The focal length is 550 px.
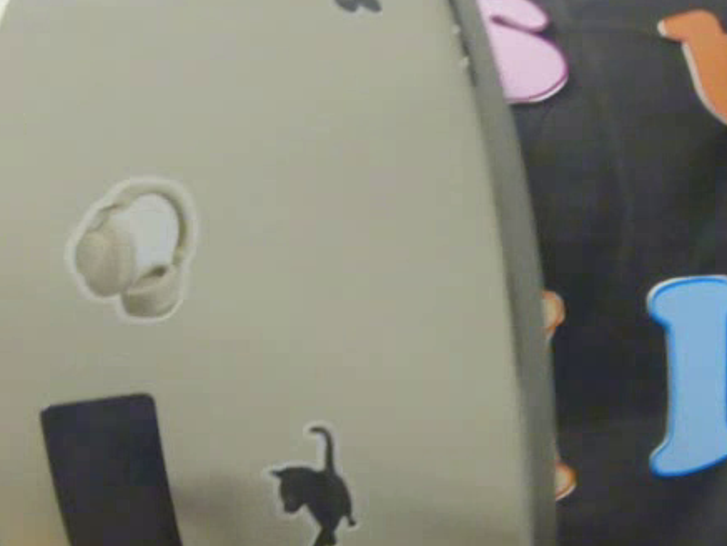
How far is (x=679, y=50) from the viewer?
0.690 meters

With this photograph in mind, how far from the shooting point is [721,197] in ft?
2.134

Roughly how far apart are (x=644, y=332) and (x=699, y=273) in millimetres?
131

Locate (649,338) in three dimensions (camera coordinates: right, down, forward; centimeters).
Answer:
(37.8, 8.3, 63.1)

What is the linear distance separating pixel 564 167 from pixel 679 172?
0.180m

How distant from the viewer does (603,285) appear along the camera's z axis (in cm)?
64.4

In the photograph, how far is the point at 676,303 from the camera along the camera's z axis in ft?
2.081

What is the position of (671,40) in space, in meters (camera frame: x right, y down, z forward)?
(0.484, -0.464, 0.694)

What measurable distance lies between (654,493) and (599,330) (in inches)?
10.89

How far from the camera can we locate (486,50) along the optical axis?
0.319 meters

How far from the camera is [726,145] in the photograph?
66.1 cm

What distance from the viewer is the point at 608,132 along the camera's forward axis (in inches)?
26.44

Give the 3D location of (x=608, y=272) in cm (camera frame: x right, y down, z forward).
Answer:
(31.5, -1.3, 64.5)

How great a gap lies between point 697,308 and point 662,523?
0.351 metres

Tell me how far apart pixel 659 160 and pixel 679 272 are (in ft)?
0.596

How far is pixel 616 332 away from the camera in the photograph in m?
0.635

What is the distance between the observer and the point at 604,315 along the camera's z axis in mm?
638

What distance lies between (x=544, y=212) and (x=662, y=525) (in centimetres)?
52.5
